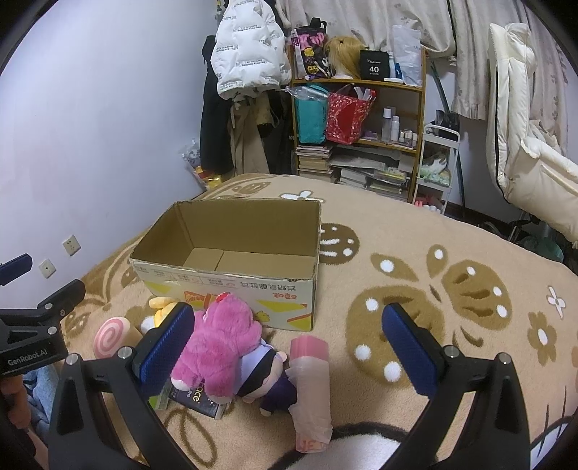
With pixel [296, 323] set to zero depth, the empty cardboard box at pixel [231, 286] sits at -37 mm.
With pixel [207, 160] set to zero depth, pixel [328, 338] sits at -880 mm.
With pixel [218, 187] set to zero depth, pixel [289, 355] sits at -437 mm.
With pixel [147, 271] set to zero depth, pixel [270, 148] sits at 977 mm.
